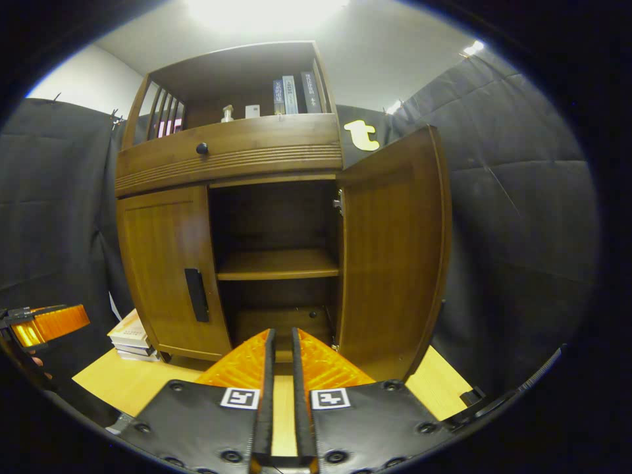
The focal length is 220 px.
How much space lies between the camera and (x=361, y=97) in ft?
3.844

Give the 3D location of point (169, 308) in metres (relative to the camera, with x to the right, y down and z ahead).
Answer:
(-0.363, 0.207, 0.408)

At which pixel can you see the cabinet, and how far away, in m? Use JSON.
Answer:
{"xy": [231, 149], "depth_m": 0.366}

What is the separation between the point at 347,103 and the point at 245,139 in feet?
3.913

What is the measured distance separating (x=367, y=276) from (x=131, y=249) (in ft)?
1.769

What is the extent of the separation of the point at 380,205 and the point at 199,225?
34.6 cm

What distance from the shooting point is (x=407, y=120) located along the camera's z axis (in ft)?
3.303

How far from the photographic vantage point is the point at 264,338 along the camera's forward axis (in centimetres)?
12.0

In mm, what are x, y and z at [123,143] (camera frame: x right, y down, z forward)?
(-499, -301, 328)

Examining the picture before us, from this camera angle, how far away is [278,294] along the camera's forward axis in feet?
2.573

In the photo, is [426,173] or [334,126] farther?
[334,126]

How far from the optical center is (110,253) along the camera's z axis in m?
0.724

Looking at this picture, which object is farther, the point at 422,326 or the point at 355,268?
the point at 355,268

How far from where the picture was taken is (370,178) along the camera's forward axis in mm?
266

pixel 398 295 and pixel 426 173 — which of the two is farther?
pixel 398 295

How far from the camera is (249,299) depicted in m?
0.770

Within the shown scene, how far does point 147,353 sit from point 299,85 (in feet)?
3.607

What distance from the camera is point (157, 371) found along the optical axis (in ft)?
1.274
